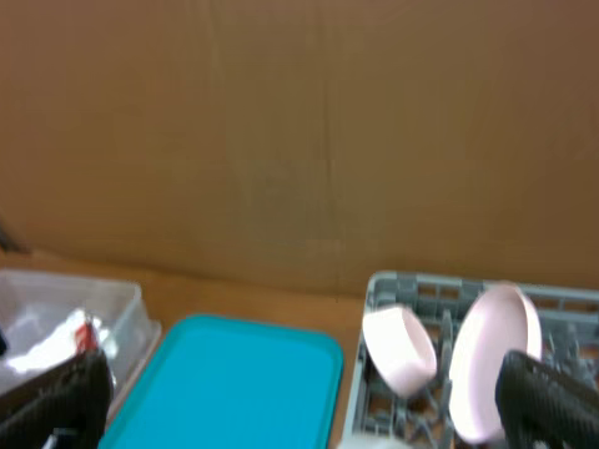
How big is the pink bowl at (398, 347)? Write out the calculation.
Real span ≈ 10.9 cm
Opposite edges: (380, 308), (420, 388)
Span in pixels = √((420 − 380)² + (388 − 308)²) = 89 px
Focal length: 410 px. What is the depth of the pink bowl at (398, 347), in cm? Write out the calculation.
Distance from the camera = focal length × real span / span in pixels = 410 × 10.9 / 89 = 50.2 cm
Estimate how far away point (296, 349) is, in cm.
65.7
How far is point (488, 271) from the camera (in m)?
0.625
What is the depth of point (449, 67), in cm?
46.7
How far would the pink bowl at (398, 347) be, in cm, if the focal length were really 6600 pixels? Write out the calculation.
Distance from the camera = focal length × real span / span in pixels = 6600 × 10.9 / 89 = 808.3 cm
